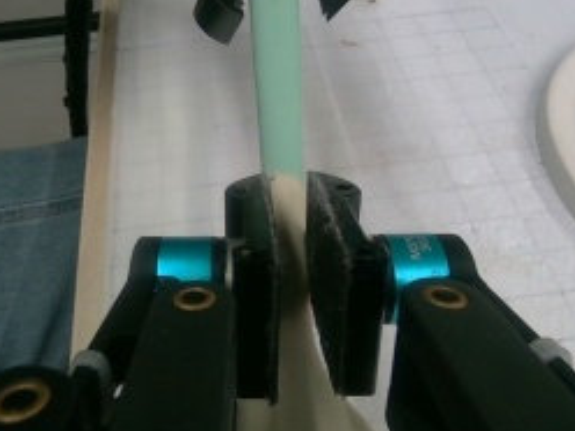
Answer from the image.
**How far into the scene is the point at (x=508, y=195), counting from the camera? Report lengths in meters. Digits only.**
0.249

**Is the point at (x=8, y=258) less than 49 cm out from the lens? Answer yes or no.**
Yes.

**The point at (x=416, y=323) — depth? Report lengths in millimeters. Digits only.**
68

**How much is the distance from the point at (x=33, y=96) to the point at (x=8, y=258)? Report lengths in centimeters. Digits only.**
106.6

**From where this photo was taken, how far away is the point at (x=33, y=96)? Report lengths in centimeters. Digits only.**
120.5

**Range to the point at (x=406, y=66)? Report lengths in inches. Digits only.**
11.9

